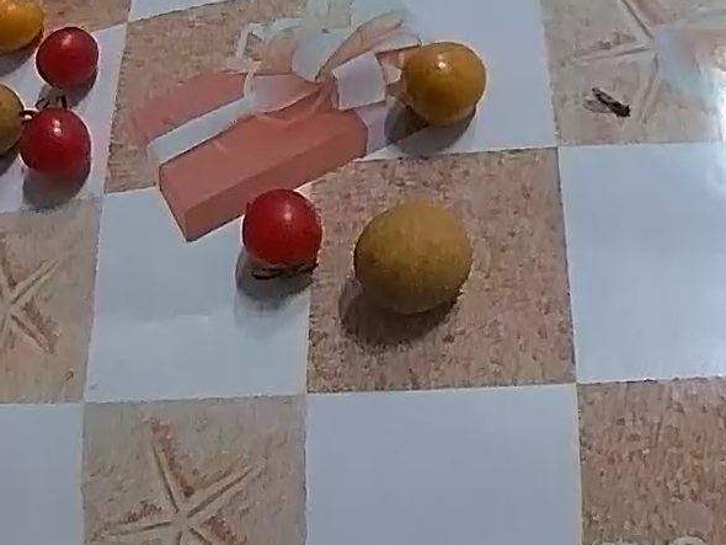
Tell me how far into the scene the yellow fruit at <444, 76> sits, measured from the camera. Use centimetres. 18.2 cm, roughly.
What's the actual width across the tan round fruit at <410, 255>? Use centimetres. roughly 2.7 cm
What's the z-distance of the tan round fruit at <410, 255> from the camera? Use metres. About 0.170 m.
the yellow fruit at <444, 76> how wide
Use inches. The yellow fruit at <444, 76>: about 0.9 in.
